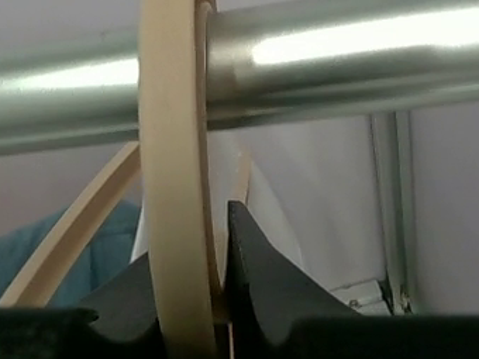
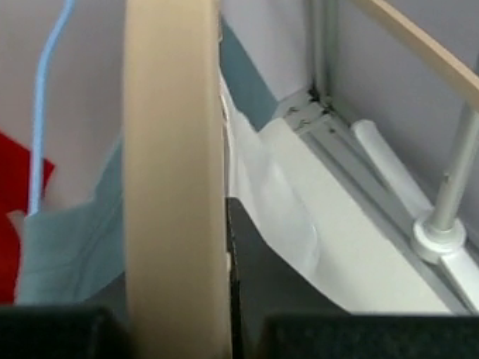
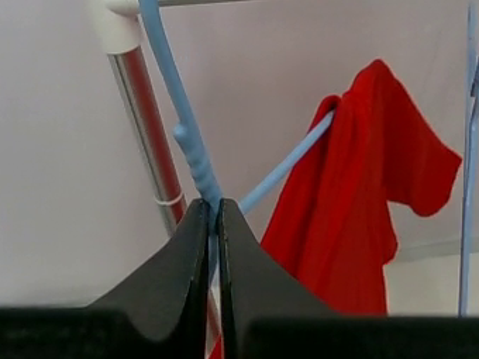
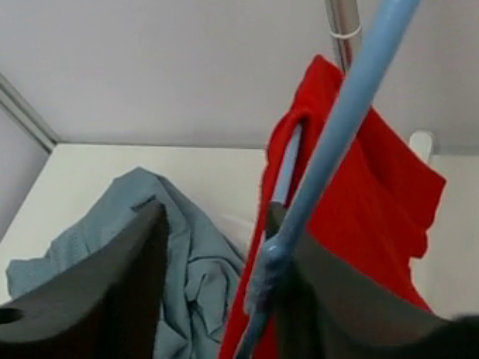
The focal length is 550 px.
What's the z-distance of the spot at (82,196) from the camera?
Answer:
92.8 cm
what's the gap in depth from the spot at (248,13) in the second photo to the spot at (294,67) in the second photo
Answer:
11.1 cm
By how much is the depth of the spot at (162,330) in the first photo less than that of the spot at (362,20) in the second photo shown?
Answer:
58.1 cm
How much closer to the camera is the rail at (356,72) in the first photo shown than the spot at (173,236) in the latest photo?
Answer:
3.4 cm
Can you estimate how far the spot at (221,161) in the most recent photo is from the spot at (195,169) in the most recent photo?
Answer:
4.6 cm
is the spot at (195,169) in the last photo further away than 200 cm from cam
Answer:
no
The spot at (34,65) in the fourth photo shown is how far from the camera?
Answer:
85.3 cm
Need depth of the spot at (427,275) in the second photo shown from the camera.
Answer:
62.1 cm
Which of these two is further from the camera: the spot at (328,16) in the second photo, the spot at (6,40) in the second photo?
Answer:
the spot at (328,16) in the second photo
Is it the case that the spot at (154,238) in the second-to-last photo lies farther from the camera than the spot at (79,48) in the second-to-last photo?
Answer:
yes
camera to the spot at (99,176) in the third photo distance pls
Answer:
65.7 cm
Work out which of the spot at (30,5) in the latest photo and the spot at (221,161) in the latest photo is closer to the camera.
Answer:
the spot at (30,5) in the latest photo
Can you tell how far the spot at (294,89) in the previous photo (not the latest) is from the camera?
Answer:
58.0 cm
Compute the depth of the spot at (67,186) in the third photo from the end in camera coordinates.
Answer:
69.6 cm
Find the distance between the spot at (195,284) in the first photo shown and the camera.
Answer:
7.8 cm
